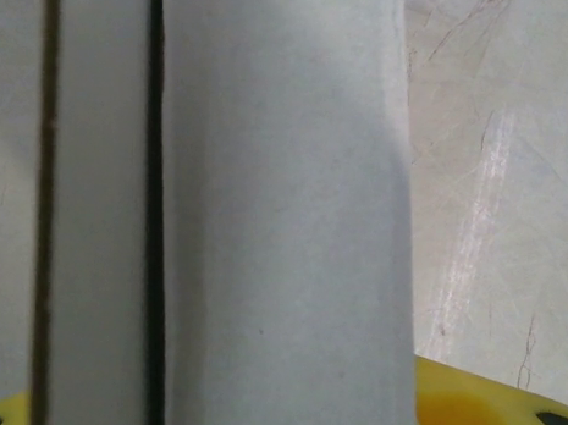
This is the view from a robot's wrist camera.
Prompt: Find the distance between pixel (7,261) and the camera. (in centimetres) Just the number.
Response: 17.5

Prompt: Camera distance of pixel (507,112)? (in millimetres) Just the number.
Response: 201

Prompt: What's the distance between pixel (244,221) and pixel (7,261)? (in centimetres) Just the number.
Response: 15.8

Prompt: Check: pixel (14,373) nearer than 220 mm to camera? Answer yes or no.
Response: yes

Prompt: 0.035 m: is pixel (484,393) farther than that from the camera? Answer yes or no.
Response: yes

